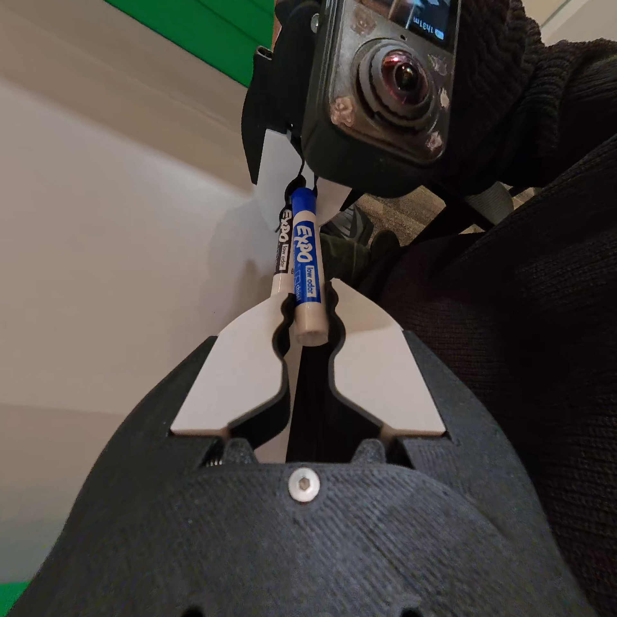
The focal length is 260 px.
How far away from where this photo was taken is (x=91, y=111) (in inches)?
8.82

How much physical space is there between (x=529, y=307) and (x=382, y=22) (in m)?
0.229

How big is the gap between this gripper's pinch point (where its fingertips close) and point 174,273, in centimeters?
13.7

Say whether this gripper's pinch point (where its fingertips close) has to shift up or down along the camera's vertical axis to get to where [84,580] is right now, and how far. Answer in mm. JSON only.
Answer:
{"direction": "down", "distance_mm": 50}

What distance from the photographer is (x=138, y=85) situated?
0.816 feet

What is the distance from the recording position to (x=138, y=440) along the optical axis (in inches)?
2.42

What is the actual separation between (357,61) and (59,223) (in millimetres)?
235

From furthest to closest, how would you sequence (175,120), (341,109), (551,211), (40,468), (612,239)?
(175,120)
(551,211)
(612,239)
(40,468)
(341,109)

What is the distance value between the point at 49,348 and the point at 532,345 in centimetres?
35.5

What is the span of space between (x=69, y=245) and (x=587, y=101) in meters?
0.445

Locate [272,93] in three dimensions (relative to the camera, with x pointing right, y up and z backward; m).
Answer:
(-0.019, 0.113, -0.136)

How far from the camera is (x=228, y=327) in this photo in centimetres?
9.8

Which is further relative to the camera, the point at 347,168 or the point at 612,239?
the point at 612,239

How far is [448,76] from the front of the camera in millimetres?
80

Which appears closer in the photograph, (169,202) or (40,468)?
(40,468)

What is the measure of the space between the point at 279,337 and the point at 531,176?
0.352 m

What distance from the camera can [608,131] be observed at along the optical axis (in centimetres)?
22.4

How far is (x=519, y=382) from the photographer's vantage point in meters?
0.208

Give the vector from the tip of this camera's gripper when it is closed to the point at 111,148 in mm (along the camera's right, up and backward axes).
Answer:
(-168, 129, -79)

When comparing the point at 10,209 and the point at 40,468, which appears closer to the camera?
the point at 40,468

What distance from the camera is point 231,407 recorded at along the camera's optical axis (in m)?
0.069

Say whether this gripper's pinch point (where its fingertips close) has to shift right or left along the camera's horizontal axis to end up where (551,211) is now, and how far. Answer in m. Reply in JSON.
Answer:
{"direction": "right", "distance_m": 0.205}

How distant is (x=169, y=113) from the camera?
0.255 meters

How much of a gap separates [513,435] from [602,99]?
0.955 ft

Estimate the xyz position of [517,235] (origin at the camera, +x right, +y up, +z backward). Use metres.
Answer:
(0.189, 0.066, -0.235)

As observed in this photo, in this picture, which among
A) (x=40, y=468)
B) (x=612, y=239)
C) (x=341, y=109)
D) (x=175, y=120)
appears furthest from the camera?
(x=175, y=120)

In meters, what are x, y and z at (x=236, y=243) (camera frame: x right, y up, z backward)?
(-0.069, 0.063, -0.251)
